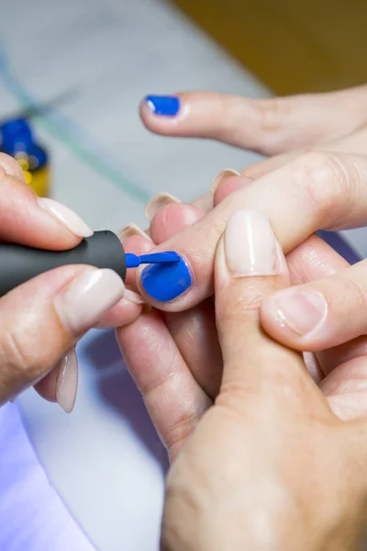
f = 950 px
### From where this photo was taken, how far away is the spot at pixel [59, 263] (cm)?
22.5cm.

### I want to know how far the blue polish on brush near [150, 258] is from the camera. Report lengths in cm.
24.3cm.

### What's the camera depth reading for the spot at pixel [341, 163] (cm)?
27.7cm.

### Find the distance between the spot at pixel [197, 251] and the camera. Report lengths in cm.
25.8cm.

